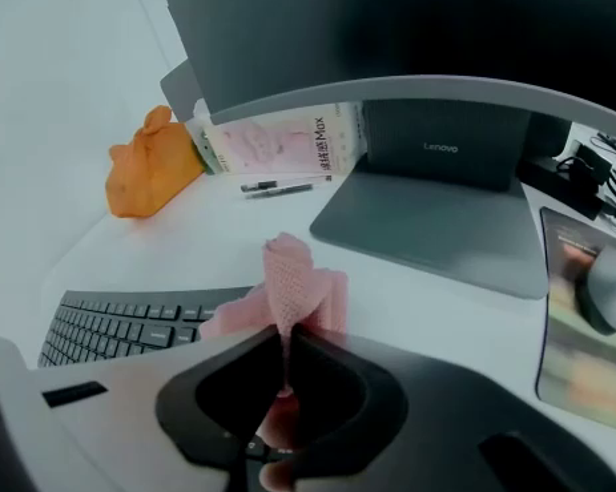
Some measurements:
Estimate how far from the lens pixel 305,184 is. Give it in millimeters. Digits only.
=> 276
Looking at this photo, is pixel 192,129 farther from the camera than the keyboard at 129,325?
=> yes
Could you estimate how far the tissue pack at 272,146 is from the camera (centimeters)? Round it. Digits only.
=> 28
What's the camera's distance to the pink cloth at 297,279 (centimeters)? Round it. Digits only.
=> 11
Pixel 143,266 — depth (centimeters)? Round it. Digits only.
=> 23
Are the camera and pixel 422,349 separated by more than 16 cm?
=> no
